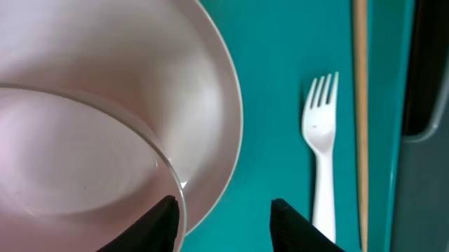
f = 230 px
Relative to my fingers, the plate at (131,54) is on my left.
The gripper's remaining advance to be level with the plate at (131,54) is 5.2 centimeters.
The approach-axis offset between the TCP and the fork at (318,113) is 6.9 centimeters.
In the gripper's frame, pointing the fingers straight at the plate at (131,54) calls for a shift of 4.8 centimeters left and 5.4 centimeters up.
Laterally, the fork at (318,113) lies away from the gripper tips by 6.3 centimeters right.
